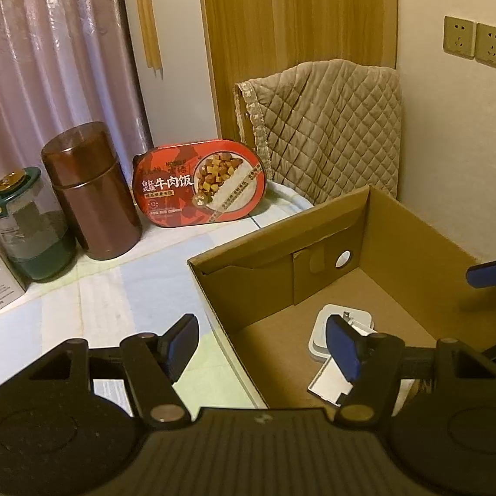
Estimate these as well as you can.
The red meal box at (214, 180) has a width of 0.13m.
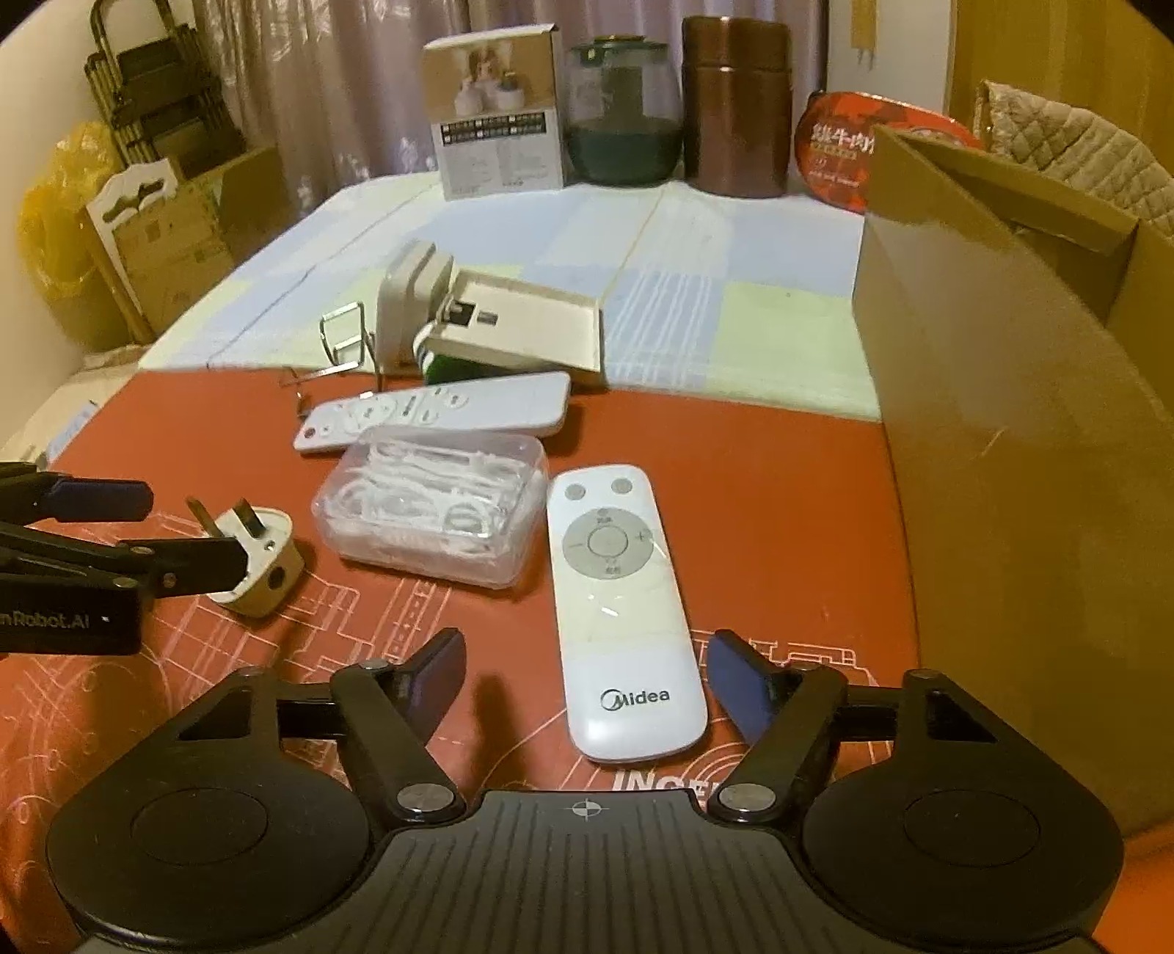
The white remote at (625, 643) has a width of 0.04m.
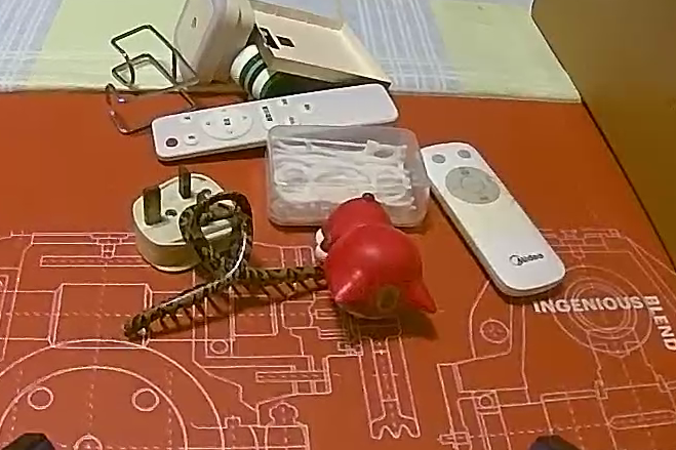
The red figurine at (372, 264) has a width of 0.04m.
